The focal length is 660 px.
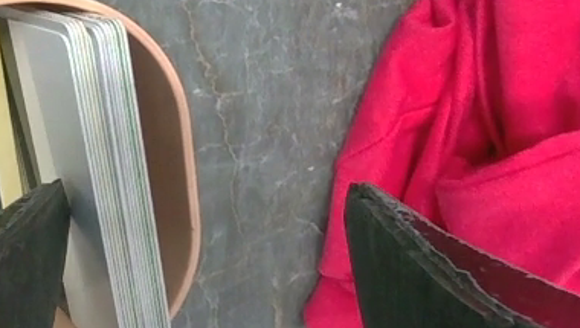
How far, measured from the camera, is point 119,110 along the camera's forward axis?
13.2 cm

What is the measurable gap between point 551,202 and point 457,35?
66 mm

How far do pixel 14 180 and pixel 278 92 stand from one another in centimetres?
9.1

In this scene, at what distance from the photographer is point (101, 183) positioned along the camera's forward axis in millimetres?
136

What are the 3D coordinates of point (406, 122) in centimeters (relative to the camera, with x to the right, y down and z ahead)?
(4.0, -1.5, 23.5)

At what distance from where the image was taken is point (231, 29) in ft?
0.67

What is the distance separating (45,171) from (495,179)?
126 millimetres

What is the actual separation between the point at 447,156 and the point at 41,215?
0.15m

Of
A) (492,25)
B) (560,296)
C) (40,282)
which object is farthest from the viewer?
(492,25)

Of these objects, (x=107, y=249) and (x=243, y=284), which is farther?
(x=243, y=284)

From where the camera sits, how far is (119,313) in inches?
5.88

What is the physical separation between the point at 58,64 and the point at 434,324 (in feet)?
0.28

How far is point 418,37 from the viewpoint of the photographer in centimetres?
22.8

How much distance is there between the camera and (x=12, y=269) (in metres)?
0.10

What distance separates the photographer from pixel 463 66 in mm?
228

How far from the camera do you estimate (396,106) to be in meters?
0.23

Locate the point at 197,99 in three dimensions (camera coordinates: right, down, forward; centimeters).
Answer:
(-3.0, -2.0, 20.7)

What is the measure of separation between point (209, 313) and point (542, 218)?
0.372ft

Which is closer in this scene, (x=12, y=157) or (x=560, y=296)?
(x=560, y=296)

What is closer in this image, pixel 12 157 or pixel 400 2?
pixel 12 157

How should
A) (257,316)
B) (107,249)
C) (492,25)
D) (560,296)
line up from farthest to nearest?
(257,316) > (492,25) > (107,249) > (560,296)

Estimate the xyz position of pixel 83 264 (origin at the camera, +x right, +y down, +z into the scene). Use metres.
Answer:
(-0.050, 0.024, 0.157)

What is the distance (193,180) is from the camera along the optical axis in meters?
0.17
